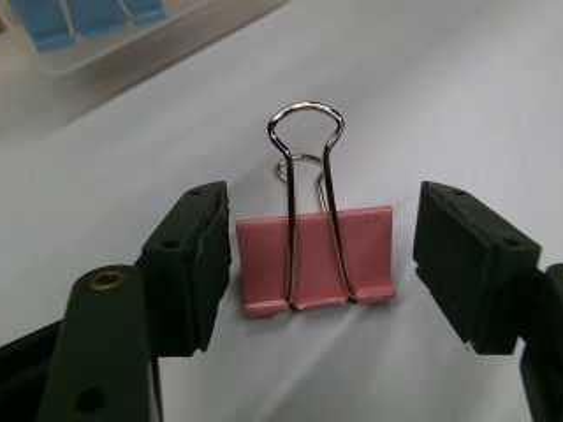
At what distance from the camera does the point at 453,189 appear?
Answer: 9.1cm
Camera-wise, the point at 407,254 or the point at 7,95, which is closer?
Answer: The point at 407,254
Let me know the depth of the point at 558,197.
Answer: 12.8cm
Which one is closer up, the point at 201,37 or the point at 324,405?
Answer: The point at 324,405
